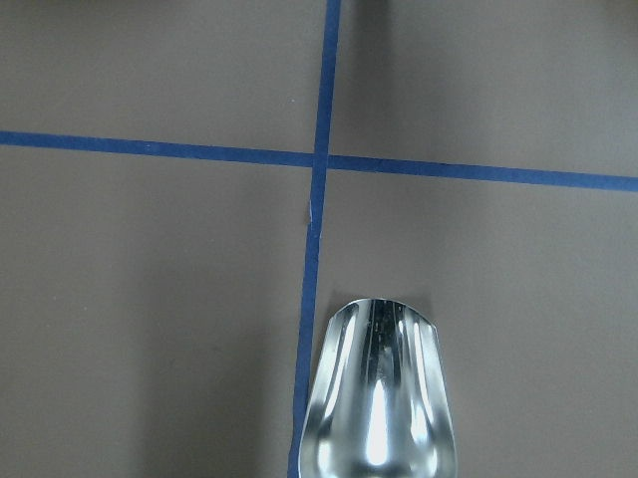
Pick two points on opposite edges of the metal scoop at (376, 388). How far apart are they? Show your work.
Physical size ≈ 9.2 cm
Edges: (311, 388), (445, 388)
Size in the image = 445 - 311 = 134 px
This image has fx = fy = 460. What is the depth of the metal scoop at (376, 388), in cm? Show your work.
Depth = focal length × physical size / size in the image = 460 × 9.2 / 134 = 31.6 cm
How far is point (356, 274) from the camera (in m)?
0.33
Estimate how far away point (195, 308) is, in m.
0.33
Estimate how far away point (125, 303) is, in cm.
33.3
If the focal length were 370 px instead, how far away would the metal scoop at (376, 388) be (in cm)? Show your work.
Depth = focal length × physical size / size in the image = 370 × 9.2 / 134 = 25.4 cm
